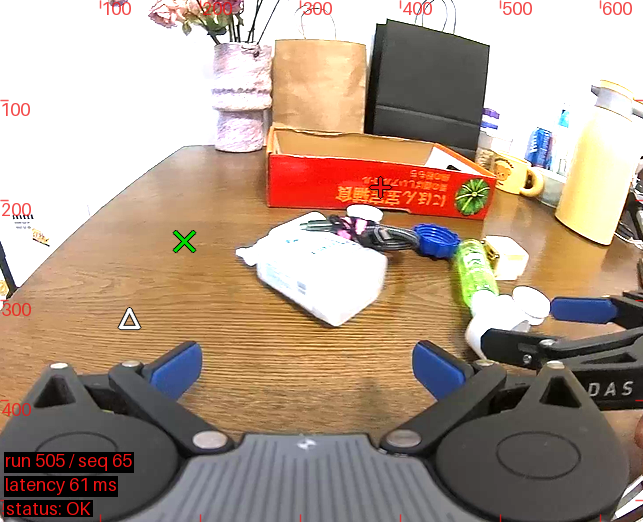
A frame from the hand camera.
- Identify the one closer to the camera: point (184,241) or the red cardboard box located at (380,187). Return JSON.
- {"result": "point (184,241)"}
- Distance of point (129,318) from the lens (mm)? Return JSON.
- {"result_mm": 212}
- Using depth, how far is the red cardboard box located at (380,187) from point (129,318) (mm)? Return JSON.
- {"result_mm": 321}
